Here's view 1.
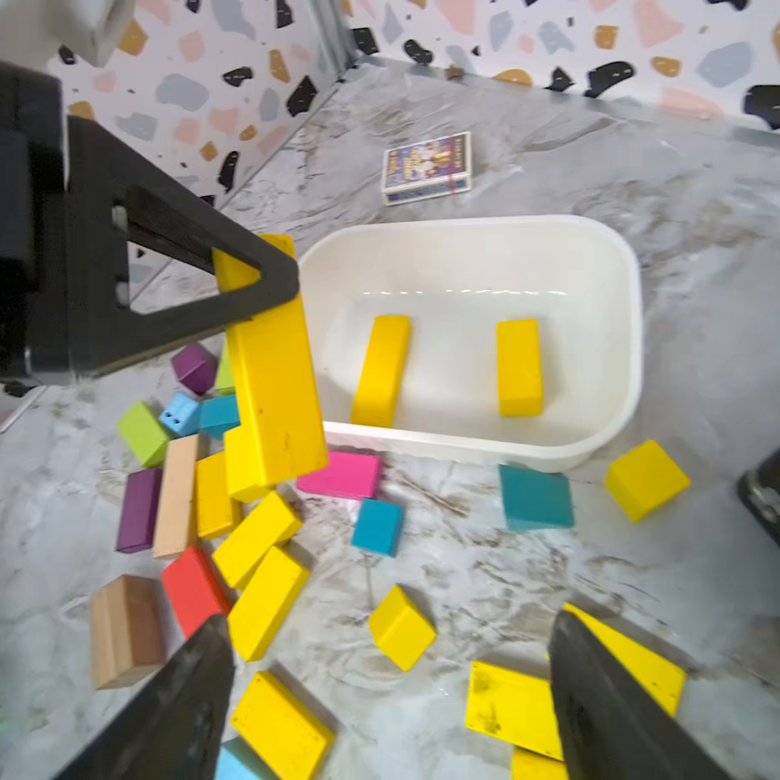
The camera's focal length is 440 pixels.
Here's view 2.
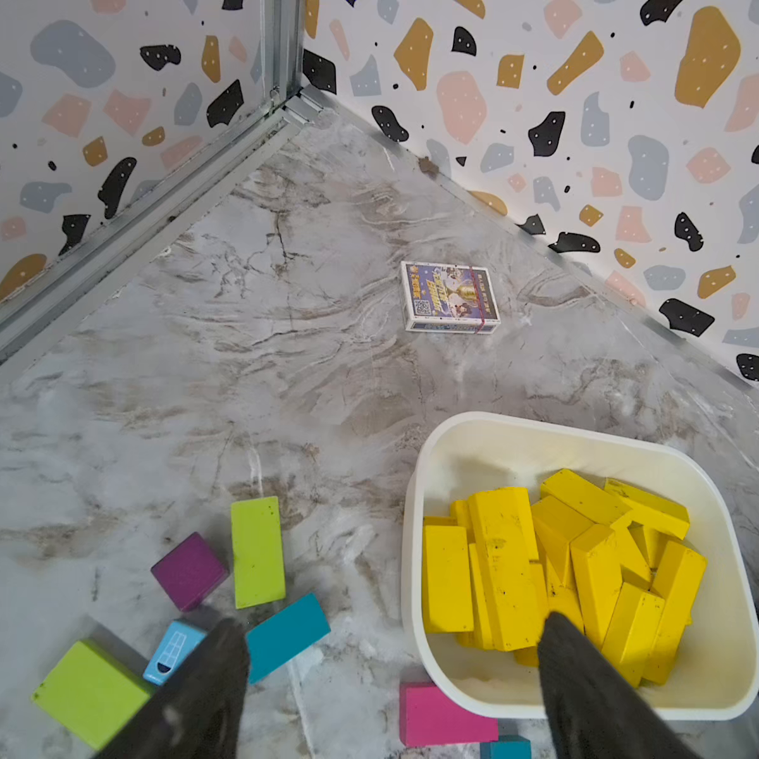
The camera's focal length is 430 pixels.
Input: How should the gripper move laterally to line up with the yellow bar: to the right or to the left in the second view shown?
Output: right
